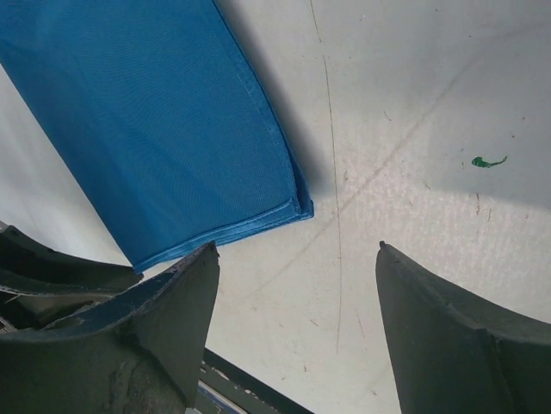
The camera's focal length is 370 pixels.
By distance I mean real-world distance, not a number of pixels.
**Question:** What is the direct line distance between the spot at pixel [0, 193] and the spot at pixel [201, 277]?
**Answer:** 60.6 centimetres

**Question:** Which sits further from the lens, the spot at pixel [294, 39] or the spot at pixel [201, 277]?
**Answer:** The spot at pixel [294, 39]

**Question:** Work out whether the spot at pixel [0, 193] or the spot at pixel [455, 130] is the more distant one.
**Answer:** The spot at pixel [0, 193]

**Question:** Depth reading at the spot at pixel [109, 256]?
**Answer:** 43.1 centimetres

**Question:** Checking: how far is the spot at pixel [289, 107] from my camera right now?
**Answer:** 18.4 centimetres

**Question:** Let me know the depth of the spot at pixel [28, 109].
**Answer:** 37.5 centimetres

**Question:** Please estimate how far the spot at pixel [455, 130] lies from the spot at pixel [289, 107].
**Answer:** 7.9 centimetres

